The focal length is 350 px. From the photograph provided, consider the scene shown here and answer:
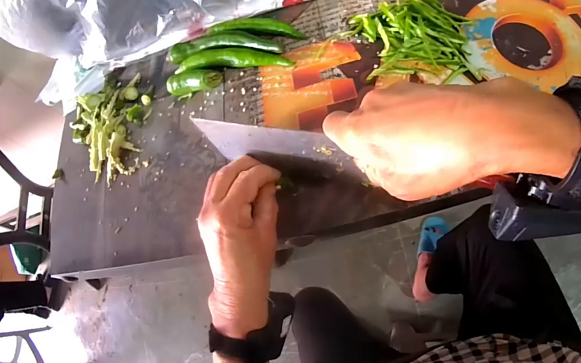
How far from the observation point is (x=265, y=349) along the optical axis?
29.1 centimetres

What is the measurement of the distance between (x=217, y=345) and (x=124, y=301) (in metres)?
1.22

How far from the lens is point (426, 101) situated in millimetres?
165

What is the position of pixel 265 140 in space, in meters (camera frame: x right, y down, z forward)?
(-0.020, -0.032, 0.274)

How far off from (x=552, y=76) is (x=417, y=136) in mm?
234

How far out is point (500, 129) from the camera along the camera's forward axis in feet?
0.43

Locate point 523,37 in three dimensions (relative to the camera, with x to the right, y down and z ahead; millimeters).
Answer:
(244, -152, 287)

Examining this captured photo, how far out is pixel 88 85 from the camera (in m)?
0.49

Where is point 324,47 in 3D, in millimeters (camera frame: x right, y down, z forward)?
(35, -147, 365)

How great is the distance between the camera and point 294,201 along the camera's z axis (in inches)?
12.65

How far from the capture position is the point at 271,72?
37.9cm

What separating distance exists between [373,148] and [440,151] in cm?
4.1

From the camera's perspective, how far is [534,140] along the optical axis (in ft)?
0.41

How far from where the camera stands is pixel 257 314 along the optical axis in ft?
0.92

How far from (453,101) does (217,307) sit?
24.6 centimetres

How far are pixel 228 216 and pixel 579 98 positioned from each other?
0.25m

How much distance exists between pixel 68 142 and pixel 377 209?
492 millimetres

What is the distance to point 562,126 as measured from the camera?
0.392 feet
